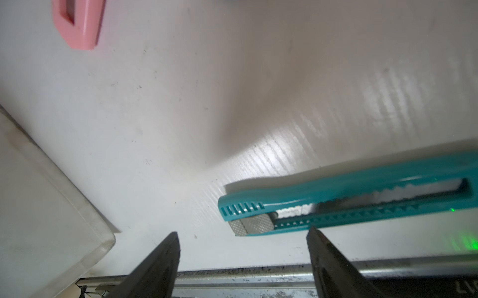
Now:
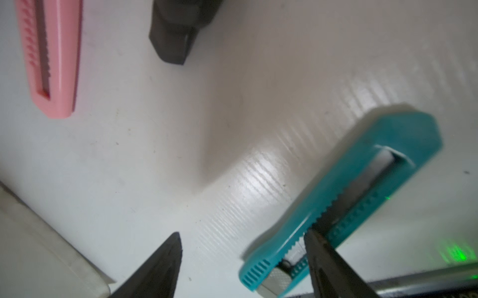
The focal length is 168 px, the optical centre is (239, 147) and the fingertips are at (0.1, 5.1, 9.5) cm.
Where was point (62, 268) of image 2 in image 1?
[71, 211]
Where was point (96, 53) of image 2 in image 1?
out of view
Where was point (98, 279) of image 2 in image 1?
[105, 226]
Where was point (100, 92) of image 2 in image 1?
[129, 24]
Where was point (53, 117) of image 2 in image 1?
[75, 47]
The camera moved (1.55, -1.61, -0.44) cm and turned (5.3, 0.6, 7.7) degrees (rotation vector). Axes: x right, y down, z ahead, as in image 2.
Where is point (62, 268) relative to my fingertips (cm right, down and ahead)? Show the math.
Same point in image 1: (71, 211)
Lens distortion: small, but non-square pixels can throw off triangulation
Estimated depth: about 21.1 cm
Right of the camera: about -22.4 cm
Down from the camera: about 14.3 cm
From the fingertips = (right, down, depth) - fingertips = (-22.4, 14.3, 21.1) - (0.1, 5.1, 9.5) = (-22.5, 9.2, 11.6) cm
Between the fingers? no
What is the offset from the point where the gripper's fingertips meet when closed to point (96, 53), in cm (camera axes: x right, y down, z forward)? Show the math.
Same point in image 1: out of view, so can't triangulate
Estimated depth: about 9.8 cm
Right of the camera: about -8.4 cm
Down from the camera: about -5.1 cm
From the fingertips = (right, down, depth) - fingertips = (-8.4, -5.1, 9.8) - (0.1, 5.1, 9.5) = (-8.5, -10.2, 0.3) cm
Between the fingers? no
